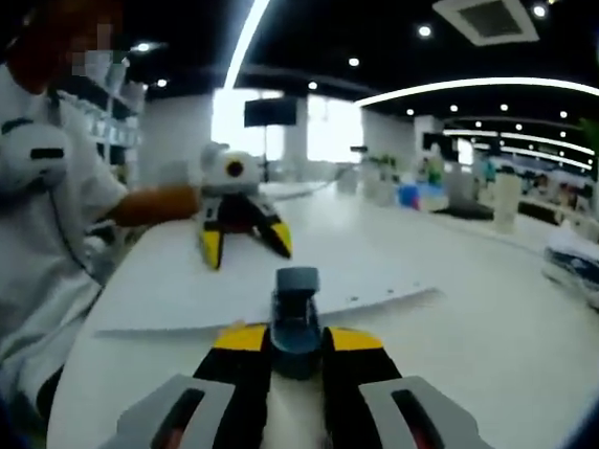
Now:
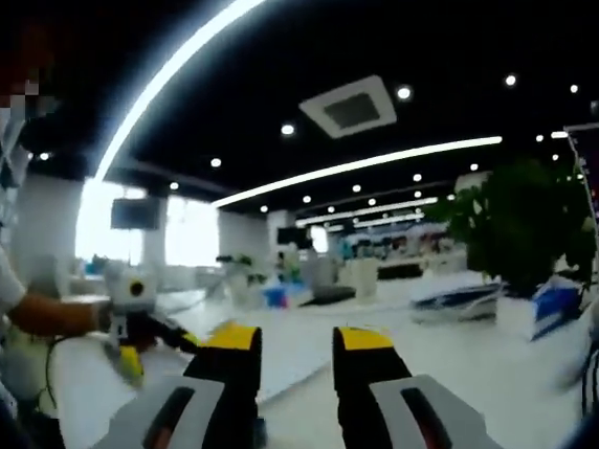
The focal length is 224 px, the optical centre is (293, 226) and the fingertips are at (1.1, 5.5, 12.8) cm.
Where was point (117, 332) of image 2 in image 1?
[206, 215]
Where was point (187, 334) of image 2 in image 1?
[279, 224]
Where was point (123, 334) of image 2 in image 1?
[212, 217]
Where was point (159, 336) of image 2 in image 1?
[255, 225]
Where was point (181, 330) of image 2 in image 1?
[276, 218]
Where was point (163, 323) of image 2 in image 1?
[259, 208]
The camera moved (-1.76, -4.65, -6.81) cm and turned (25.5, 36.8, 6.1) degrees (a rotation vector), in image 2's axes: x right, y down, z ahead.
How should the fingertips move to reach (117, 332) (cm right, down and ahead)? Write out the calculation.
Same point in image 1: (206, 215)
Lens distortion: too large to triangulate
Depth by eye ≈ 20.1 cm
Right of the camera ≈ -23.3 cm
Down from the camera ≈ 14.0 cm
Offset = (right, down, depth) - fingertips = (-23.3, 14.0, 20.1) - (1.1, 5.5, 12.8) = (-24.4, 8.5, 7.3) cm
If I closed now, would that point be between the fingertips? no
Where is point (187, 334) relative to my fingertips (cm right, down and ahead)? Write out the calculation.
Same point in image 1: (279, 224)
Lens distortion: too large to triangulate
Depth by eye ≈ 26.3 cm
Right of the camera ≈ -14.9 cm
Down from the camera ≈ 15.3 cm
Offset = (right, down, depth) - fingertips = (-14.9, 15.3, 26.3) - (1.1, 5.5, 12.8) = (-16.0, 9.8, 13.5) cm
If I closed now, would that point be between the fingertips? no
